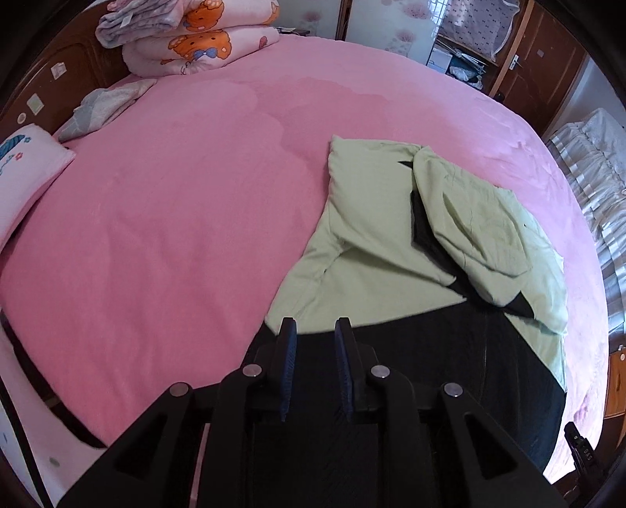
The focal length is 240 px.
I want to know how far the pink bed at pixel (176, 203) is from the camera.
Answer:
about 30.7cm
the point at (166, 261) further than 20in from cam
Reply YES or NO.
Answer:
NO
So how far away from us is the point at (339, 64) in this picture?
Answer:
about 67.6cm
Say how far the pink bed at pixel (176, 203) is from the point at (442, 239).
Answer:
about 38.5cm
